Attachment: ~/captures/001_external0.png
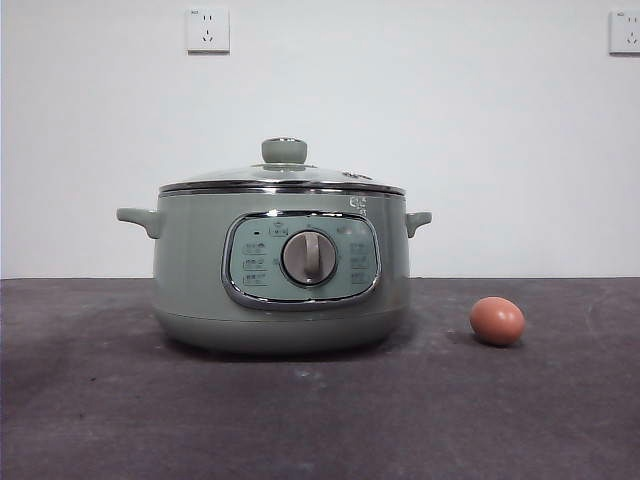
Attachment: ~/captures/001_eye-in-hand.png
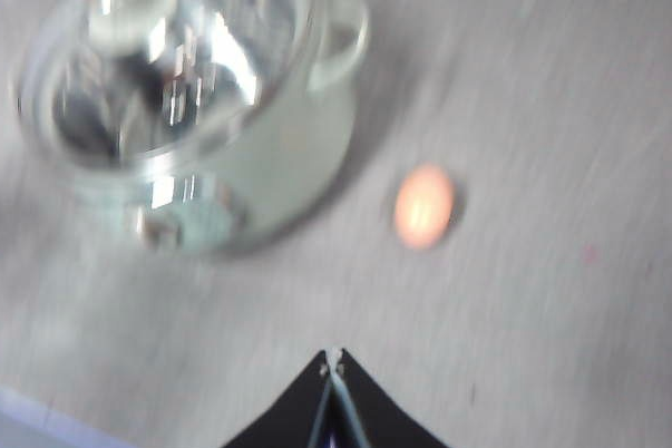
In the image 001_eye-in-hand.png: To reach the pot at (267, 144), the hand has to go left.
